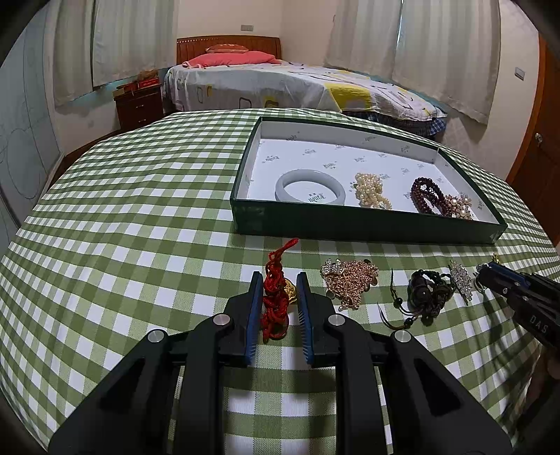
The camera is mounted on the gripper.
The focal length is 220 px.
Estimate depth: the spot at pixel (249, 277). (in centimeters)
~14.4 cm
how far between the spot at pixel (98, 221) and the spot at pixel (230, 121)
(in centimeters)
~29.9 cm
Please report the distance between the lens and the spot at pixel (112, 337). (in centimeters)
~9.6 cm
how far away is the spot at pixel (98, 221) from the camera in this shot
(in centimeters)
~16.8 cm
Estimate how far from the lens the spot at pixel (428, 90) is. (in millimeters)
~1130 mm
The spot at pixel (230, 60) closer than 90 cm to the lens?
No
